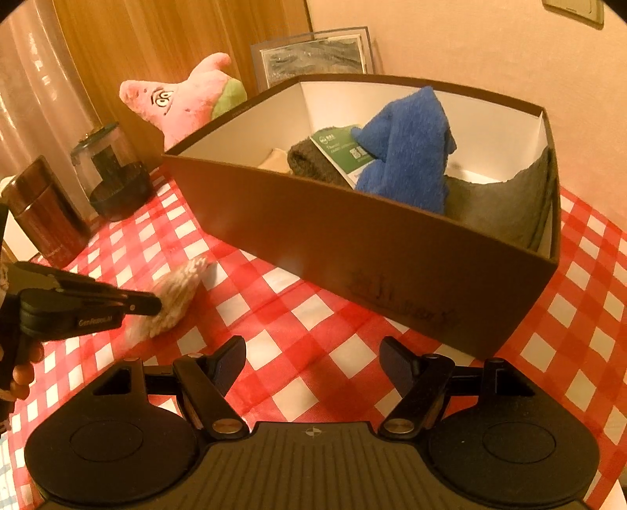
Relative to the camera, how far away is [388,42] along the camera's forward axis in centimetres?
39.8

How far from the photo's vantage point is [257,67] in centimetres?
44.4

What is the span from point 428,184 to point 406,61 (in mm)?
391

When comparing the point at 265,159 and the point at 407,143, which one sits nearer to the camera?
the point at 407,143

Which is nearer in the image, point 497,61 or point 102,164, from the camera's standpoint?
point 497,61

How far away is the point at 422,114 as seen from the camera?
0.18 meters

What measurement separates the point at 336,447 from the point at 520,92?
45.0 centimetres

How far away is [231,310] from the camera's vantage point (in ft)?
0.88

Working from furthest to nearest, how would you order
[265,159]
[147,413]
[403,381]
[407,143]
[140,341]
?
[265,159] → [140,341] → [407,143] → [403,381] → [147,413]

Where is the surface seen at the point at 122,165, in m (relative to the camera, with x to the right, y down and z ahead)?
(-0.318, -0.176, 0.390)

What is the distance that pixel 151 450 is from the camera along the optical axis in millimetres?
44

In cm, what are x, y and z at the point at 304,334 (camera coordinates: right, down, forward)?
(-0.7, 5.2, 23.7)

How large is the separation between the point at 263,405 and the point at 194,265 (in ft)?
0.51

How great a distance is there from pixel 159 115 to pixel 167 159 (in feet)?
0.82

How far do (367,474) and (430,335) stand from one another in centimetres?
18.5

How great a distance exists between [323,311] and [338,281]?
3.2cm

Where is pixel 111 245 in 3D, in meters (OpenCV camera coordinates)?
(-0.325, -0.042, 0.392)

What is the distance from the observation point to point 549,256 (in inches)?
4.35

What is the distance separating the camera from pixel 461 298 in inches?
6.16

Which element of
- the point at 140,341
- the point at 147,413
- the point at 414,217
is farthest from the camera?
the point at 140,341

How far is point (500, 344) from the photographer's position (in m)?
0.16

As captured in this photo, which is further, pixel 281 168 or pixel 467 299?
pixel 281 168

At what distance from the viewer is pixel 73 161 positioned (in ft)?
1.12
